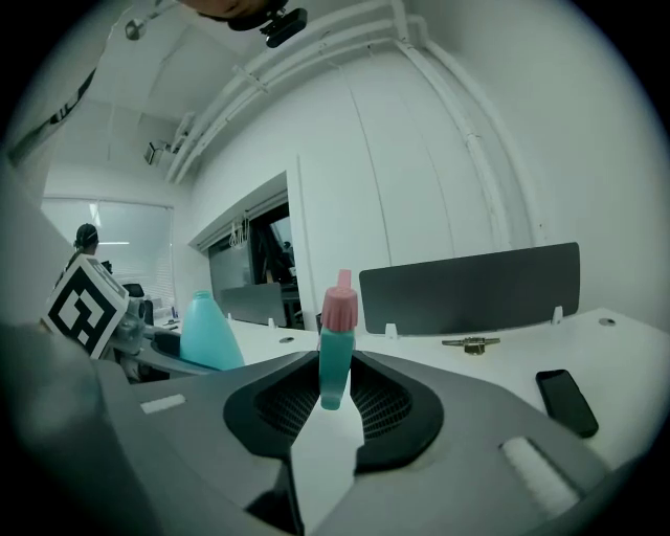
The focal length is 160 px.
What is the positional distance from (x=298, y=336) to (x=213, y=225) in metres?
1.641

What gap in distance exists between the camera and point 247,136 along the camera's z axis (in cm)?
116.7

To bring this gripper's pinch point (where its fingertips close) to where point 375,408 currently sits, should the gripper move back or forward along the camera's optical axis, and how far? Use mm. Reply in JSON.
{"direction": "back", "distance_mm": 34}

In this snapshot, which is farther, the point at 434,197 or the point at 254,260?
the point at 254,260

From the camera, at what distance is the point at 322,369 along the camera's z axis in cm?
9.1

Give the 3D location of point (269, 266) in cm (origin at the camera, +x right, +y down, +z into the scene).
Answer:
(-67.7, -2.5, 153.9)

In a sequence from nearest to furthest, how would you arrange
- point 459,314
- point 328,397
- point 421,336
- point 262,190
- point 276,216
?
point 328,397
point 459,314
point 421,336
point 262,190
point 276,216

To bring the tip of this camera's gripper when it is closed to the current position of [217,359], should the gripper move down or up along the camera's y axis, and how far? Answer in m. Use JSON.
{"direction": "down", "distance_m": 0.042}

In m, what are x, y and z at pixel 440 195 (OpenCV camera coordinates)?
(0.474, -0.335, 0.605)

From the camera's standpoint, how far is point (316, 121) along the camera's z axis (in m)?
0.843

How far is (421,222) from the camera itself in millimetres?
652

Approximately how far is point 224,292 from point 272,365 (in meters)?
1.293

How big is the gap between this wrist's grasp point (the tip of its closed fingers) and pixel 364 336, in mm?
505

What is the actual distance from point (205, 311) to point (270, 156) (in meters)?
1.316

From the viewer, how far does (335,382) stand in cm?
9.4

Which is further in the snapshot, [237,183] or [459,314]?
[237,183]

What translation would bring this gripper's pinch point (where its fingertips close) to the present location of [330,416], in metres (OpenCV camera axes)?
(-0.004, 0.220, 0.123)

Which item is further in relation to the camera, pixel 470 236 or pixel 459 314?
pixel 470 236

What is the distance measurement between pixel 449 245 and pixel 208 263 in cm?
292.3

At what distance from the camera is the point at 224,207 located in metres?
1.283

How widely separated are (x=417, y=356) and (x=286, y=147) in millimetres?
1391

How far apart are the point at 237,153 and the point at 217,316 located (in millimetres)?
1846

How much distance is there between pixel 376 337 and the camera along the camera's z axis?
1.739 ft

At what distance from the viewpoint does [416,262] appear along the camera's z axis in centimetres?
67.2

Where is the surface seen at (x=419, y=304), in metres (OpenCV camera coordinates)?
(0.259, 0.110, 0.453)

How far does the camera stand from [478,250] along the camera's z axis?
551 mm

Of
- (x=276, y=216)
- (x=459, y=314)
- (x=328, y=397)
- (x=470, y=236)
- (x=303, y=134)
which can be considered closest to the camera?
(x=328, y=397)
